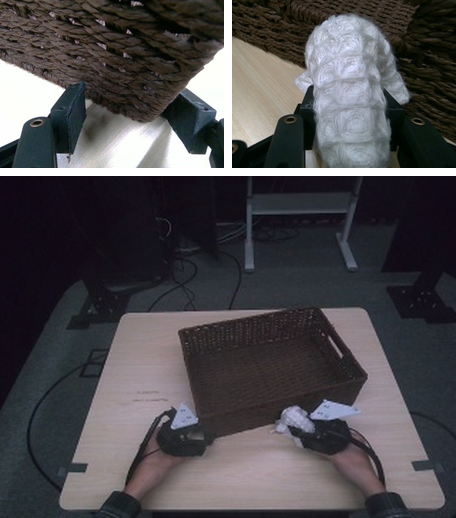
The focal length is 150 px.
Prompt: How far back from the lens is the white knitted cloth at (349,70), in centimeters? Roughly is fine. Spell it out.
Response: Seven centimetres.

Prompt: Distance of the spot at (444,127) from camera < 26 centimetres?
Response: Yes.

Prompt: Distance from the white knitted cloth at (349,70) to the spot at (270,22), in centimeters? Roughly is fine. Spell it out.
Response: Ten centimetres.

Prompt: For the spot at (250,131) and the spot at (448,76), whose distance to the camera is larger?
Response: The spot at (250,131).

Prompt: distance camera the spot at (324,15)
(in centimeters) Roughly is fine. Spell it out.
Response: Eight centimetres.

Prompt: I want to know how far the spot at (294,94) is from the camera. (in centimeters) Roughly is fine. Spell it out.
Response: Fourteen centimetres.

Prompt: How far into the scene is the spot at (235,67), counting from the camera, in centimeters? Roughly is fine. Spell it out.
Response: Sixteen centimetres.

